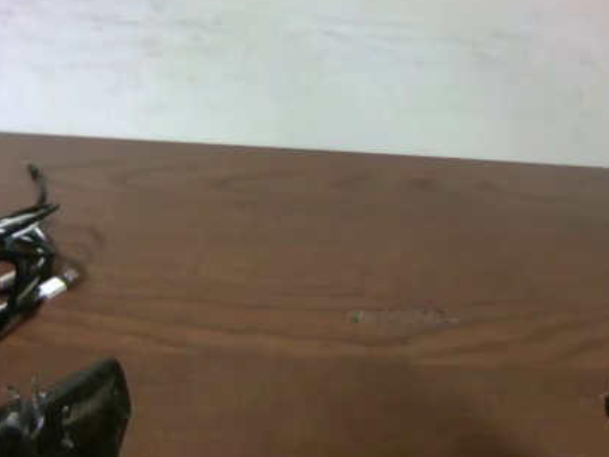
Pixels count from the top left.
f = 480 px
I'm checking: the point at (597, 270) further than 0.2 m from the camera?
Yes.
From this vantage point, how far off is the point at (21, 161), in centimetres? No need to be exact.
Looks like 60 cm.
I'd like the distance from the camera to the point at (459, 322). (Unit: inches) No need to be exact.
Its depth is about 14 in.
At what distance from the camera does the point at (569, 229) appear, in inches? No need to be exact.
That's 18 in.
